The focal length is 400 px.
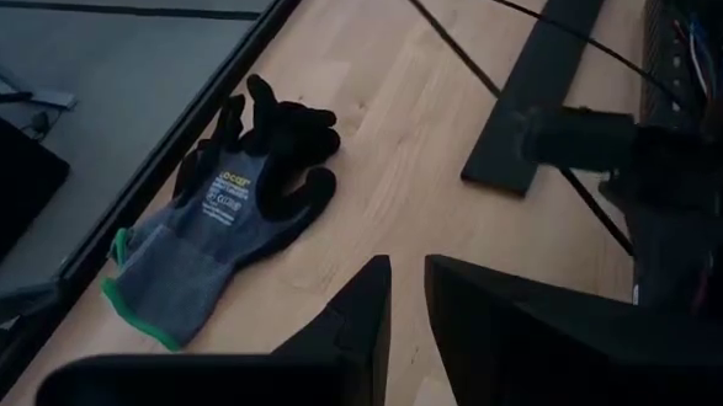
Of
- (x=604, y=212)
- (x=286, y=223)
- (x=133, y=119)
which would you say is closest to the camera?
(x=604, y=212)

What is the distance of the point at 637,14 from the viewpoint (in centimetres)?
35.4

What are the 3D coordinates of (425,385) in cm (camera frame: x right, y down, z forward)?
(3.8, 10.7, 23.1)

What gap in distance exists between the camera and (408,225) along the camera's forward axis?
299 millimetres

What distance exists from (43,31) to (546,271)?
3156 mm

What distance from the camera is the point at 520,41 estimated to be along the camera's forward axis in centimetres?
37.2

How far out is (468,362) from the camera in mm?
74

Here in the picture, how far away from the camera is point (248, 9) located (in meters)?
2.002

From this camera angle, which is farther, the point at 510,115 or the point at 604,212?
the point at 510,115

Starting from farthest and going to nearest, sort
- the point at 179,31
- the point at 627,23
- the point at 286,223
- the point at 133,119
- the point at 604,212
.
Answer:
the point at 179,31
the point at 133,119
the point at 627,23
the point at 286,223
the point at 604,212

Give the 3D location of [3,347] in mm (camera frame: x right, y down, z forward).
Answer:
(-279, 113, 318)

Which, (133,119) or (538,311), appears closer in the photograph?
(538,311)

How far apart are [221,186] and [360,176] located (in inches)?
4.52

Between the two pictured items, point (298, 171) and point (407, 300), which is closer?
point (407, 300)

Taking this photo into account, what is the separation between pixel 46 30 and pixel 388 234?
10.026ft

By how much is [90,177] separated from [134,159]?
0.620 feet

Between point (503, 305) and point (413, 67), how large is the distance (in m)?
0.359

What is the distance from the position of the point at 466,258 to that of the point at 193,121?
302 mm

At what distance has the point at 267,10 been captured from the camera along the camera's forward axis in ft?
1.562

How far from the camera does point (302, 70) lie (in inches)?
16.93

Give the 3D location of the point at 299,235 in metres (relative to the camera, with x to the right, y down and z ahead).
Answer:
(-0.049, 0.026, 0.320)

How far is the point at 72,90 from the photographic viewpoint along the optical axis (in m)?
1.992

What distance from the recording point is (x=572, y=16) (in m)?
0.365
